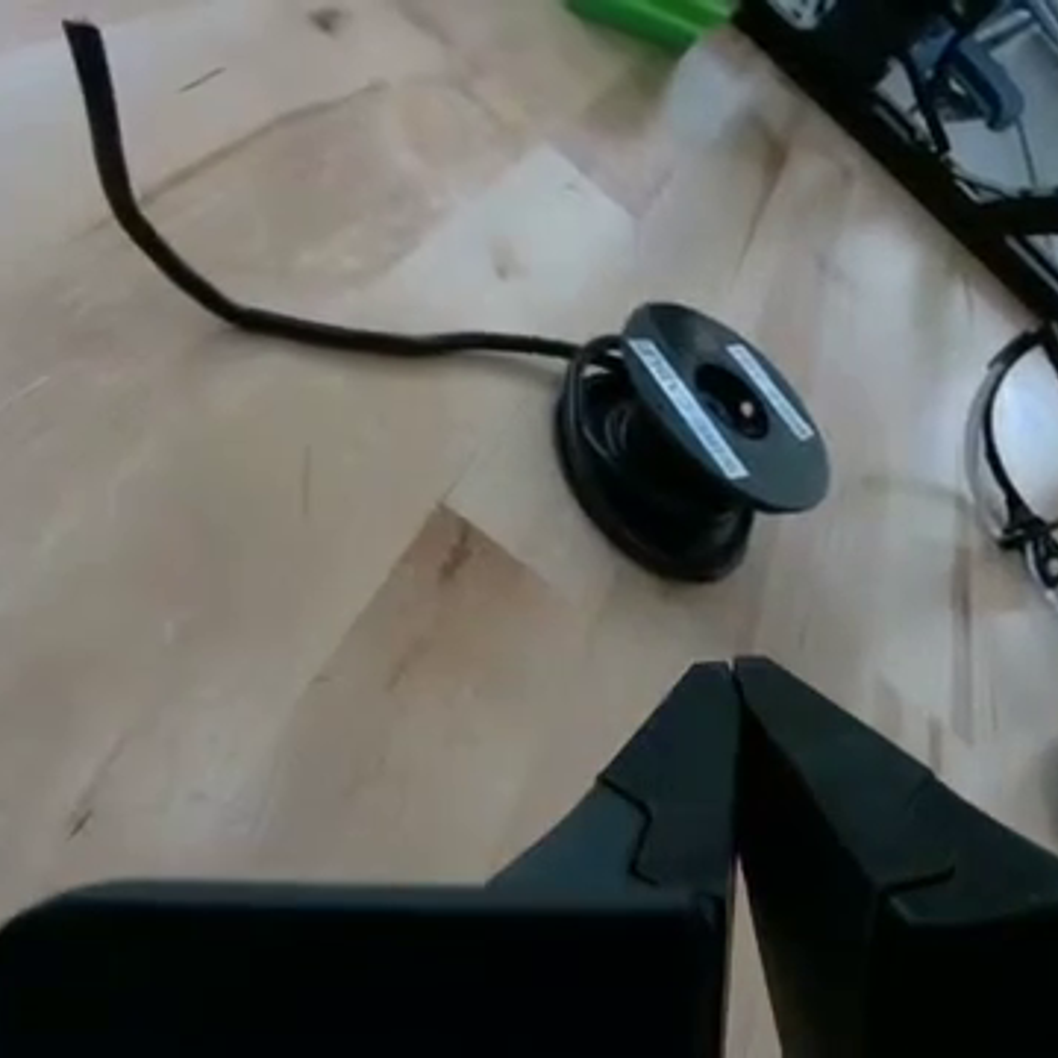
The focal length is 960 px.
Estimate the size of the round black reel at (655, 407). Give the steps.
True size ≈ 6.8 cm
Opposite edges: (600, 338), (752, 529)
Apparent size = sqrt((752 - 600)^2 + (529 - 338)^2) = 244 px
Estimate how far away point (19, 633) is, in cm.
14.2
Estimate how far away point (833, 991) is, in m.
0.07
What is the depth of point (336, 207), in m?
0.24
